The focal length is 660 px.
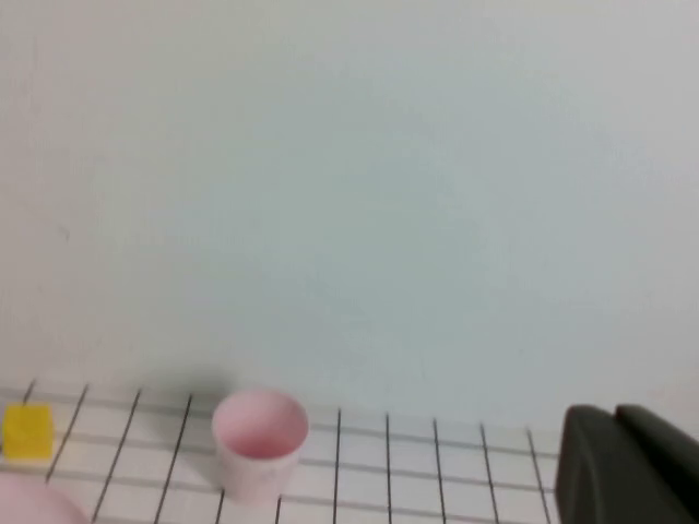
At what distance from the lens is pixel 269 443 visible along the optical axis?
0.601m

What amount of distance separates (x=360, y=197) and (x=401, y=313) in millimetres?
129

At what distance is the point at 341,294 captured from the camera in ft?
1.929

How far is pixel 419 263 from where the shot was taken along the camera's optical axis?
0.568 metres

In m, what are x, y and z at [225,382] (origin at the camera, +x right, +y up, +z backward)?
(-0.114, -0.113, -0.657)

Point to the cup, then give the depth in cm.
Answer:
(259, 441), 60.1 cm

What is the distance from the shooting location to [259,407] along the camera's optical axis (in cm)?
60.1

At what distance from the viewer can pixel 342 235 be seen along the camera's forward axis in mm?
550

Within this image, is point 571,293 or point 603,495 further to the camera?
point 571,293

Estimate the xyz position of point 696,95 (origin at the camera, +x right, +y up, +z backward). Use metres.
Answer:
(0.261, 0.128, -0.489)

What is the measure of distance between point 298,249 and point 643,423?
465mm

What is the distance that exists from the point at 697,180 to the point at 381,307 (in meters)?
0.276

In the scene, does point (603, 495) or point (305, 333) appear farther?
point (305, 333)

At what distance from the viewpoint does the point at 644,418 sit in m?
0.106

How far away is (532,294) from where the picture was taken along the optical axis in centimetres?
58.9

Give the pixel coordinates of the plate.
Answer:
(27, 505)

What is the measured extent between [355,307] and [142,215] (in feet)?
0.657

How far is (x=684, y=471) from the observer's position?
0.088m
